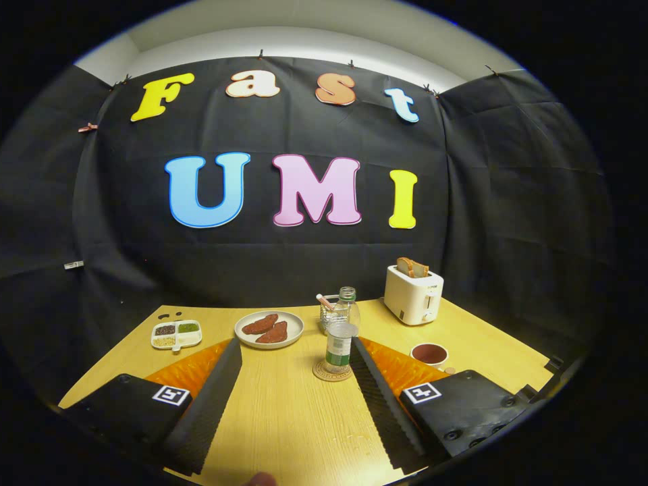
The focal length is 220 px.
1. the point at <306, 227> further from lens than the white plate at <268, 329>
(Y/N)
Y
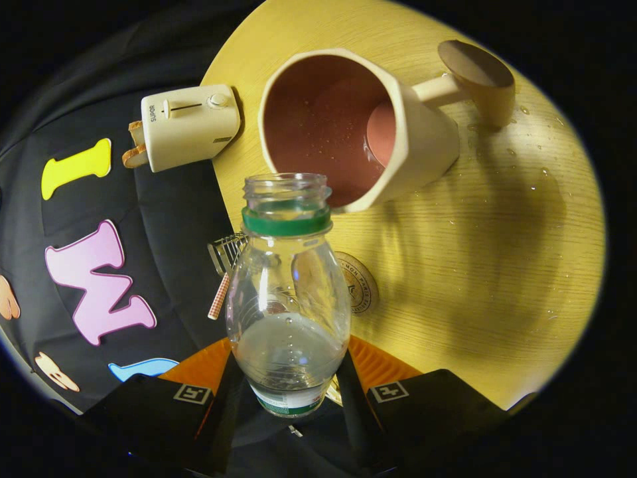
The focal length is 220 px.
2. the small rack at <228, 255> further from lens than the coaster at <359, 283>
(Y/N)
Y
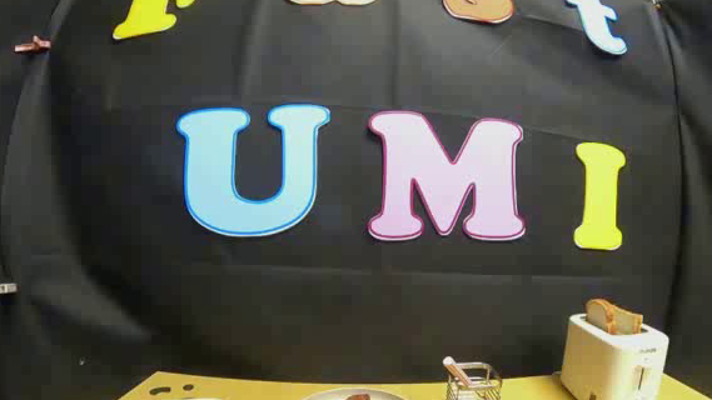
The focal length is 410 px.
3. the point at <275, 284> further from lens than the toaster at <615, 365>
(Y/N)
Y
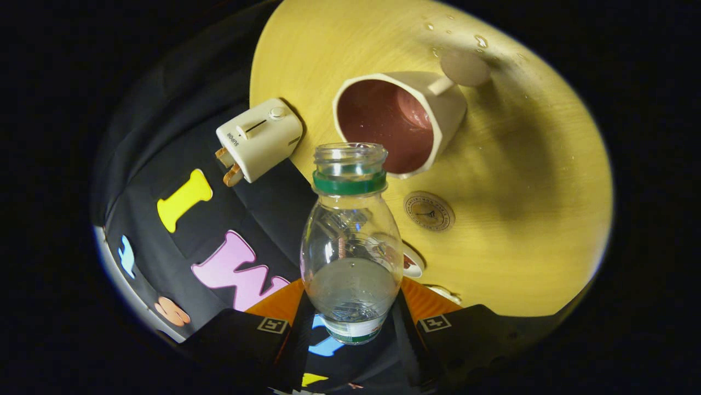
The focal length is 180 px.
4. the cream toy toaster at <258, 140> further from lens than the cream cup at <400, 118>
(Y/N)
Y
